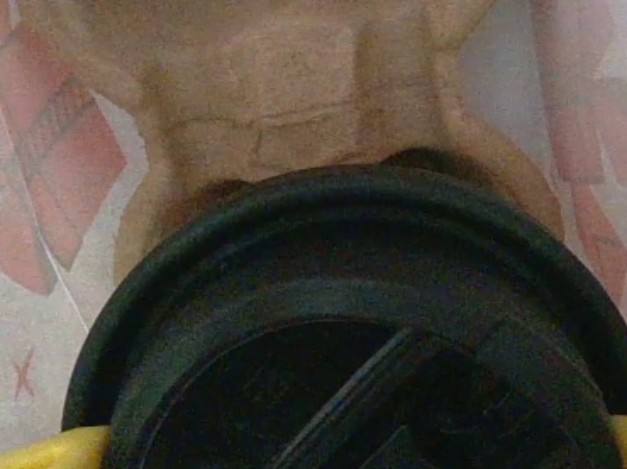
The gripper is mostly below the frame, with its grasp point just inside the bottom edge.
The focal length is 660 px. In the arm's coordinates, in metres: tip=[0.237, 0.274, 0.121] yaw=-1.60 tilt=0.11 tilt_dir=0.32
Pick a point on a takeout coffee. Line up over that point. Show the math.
Takeout coffee: at (355, 432)
Where the gripper would land: (355, 461)
Offset right in the image ≈ 0.001 m
Offset up in the image ≈ 0.012 m
Image right, in the arm's axes = (cos(yaw), sin(yaw)) = (cos(-1.60), sin(-1.60)) = (-0.029, -1.000)
Image up, in the arm's axes = (-sin(yaw), cos(yaw)) = (1.000, -0.029)
Move = offset right × image right + offset up × image up = 0.001 × (-0.029, -1.000) + 0.012 × (1.000, -0.029) = (0.012, -0.001) m
New position = tip + move = (0.237, 0.274) + (0.012, -0.001) = (0.249, 0.273) m
Length of the move = √(0.012² + (-0.001)²) = 0.012 m
Lined up already (within 0.02 m)? 0.012 < 0.02, so yes
